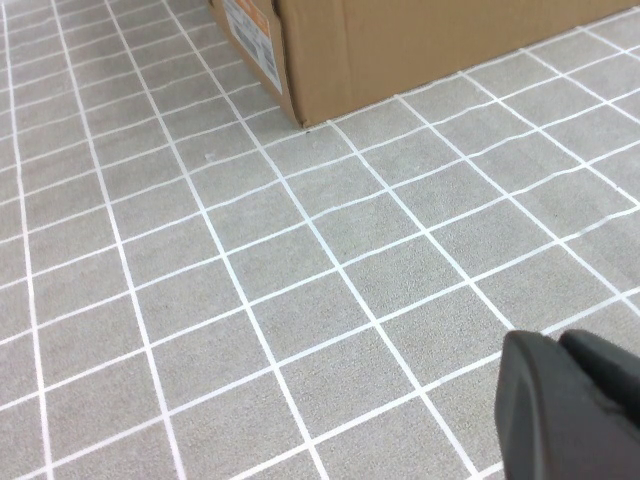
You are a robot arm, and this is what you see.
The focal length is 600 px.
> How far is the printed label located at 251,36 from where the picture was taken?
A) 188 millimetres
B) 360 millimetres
B)
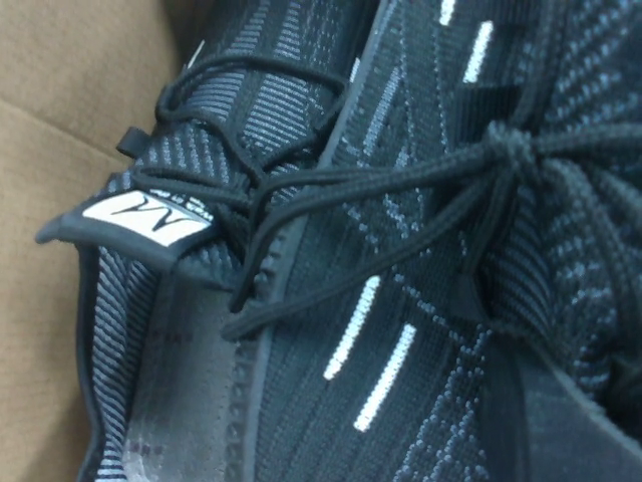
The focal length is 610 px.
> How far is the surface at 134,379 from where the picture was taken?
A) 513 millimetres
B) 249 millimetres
B)
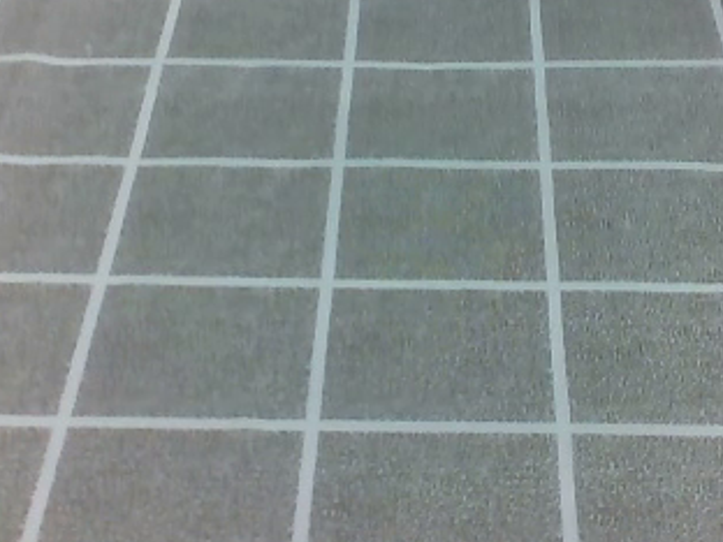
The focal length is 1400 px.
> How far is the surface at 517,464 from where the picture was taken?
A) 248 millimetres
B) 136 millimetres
A)
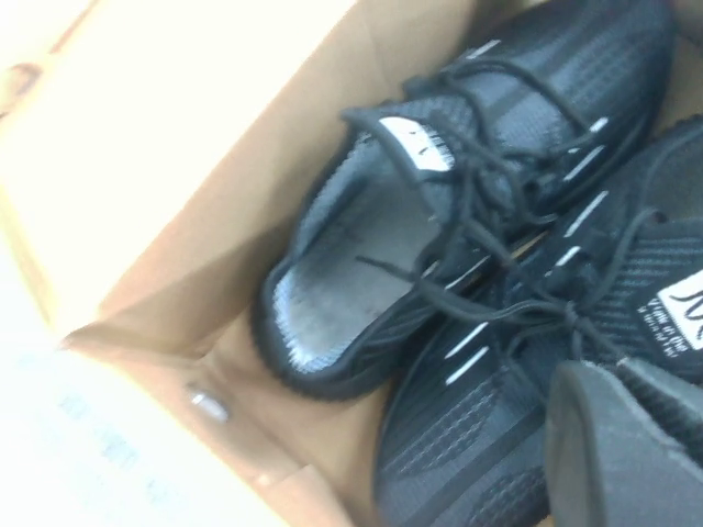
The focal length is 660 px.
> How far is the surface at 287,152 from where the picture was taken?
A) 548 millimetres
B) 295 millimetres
B)
